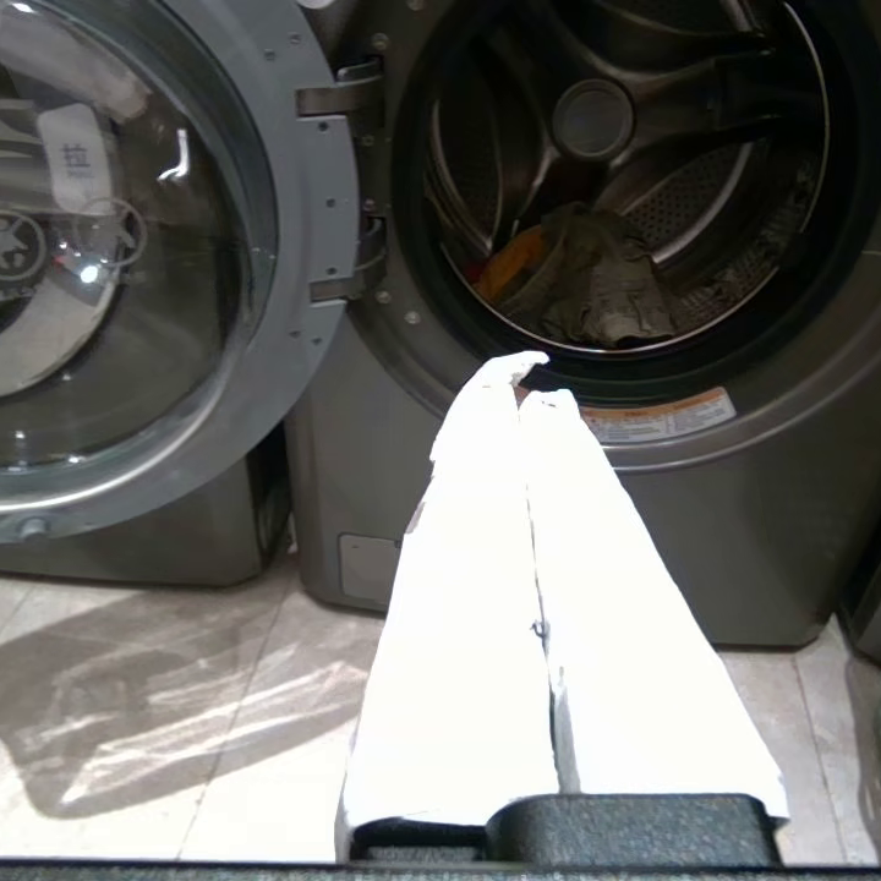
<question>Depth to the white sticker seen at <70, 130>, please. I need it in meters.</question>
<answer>Close to 0.562 m.</answer>
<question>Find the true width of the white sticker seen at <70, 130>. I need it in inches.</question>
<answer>It measures about 1.6 in.</answer>
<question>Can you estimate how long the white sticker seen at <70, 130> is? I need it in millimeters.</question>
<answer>Somewhere around 71 mm.</answer>
